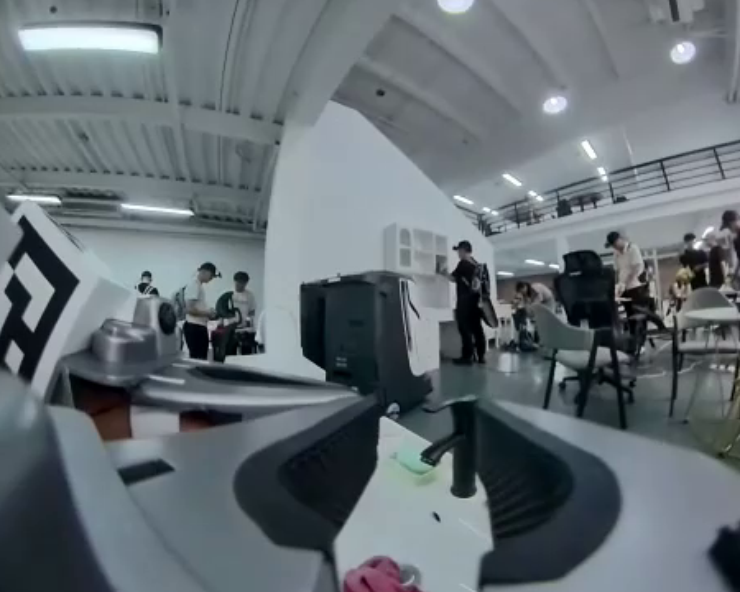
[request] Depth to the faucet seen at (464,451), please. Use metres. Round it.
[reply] Approximately 0.34 m
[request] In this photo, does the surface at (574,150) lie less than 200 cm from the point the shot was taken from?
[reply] Nope
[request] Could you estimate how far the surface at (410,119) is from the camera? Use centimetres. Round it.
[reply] Approximately 566 cm
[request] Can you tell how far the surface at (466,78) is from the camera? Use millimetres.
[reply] Approximately 4213 mm
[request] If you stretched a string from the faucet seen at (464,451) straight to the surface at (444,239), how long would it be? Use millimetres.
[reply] Approximately 3494 mm
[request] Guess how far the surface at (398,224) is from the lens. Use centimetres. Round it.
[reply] Approximately 307 cm
